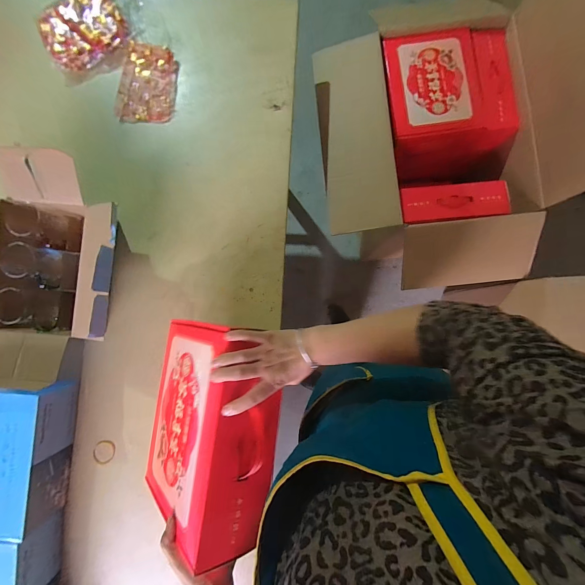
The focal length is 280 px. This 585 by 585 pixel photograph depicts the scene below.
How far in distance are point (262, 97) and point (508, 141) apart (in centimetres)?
81.6

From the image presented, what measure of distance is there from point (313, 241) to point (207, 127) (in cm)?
77.7

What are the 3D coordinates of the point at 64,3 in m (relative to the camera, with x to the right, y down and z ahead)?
(-0.583, -0.738, 0.719)

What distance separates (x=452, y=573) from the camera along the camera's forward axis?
0.15 meters

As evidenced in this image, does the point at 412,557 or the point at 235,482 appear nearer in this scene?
the point at 412,557

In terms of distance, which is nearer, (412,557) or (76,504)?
(412,557)

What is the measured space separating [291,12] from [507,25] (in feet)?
2.37

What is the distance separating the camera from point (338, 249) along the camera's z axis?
144.2cm

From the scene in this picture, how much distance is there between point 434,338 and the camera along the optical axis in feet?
1.05

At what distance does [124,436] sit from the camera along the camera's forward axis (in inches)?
27.58

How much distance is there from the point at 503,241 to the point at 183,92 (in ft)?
3.50

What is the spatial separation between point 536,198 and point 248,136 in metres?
0.88

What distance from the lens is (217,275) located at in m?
0.72

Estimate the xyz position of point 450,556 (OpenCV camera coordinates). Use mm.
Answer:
(88, 148, 158)

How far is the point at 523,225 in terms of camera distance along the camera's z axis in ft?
2.85

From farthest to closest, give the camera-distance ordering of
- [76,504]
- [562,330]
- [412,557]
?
[562,330], [76,504], [412,557]

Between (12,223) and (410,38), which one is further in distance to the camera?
(410,38)

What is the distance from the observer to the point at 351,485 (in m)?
0.24

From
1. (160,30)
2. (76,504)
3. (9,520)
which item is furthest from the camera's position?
(160,30)

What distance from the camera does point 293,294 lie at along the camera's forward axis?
1.52m

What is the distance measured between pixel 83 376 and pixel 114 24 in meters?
0.93

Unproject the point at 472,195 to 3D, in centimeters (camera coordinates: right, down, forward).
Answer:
(57.3, -31.0, 89.7)

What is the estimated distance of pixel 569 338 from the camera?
82.7 centimetres
